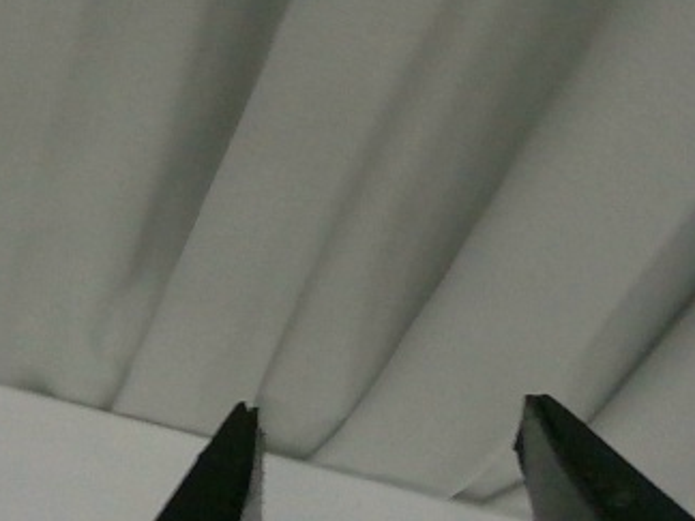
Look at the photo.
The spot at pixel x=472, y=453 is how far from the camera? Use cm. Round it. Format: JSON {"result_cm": 52}
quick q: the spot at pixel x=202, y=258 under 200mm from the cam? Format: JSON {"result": false}
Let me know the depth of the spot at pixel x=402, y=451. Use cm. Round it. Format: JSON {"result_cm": 53}
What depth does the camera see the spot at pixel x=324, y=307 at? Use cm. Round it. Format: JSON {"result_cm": 45}
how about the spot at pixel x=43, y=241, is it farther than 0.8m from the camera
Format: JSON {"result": false}
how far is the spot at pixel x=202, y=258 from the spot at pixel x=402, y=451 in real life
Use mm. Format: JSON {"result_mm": 194}
